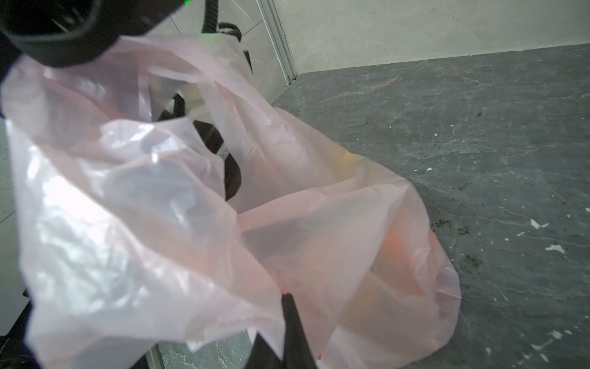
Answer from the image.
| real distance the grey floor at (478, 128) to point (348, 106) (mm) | 237 |
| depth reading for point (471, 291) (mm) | 196 |
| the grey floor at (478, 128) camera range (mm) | 300 |
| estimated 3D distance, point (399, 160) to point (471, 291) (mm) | 183 |
